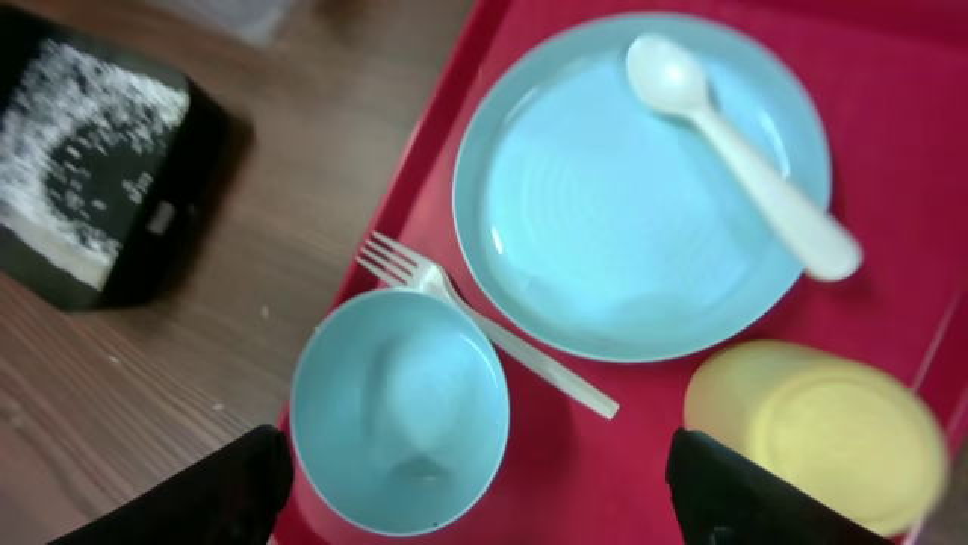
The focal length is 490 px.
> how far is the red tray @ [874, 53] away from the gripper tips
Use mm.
292 millimetres
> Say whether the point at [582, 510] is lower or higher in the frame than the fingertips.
Lower
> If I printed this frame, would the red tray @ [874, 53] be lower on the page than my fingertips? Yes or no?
No
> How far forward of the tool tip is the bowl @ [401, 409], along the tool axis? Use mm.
157 millimetres
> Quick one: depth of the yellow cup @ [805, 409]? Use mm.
161 millimetres
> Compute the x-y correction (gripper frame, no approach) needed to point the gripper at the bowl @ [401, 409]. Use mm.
47 millimetres left and 123 millimetres down
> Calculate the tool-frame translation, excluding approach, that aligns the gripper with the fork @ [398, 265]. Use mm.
51 millimetres left and 52 millimetres down
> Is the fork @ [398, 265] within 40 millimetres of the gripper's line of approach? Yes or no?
No
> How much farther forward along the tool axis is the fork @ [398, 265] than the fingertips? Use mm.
207 millimetres
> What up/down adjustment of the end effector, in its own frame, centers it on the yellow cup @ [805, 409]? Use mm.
38 millimetres down
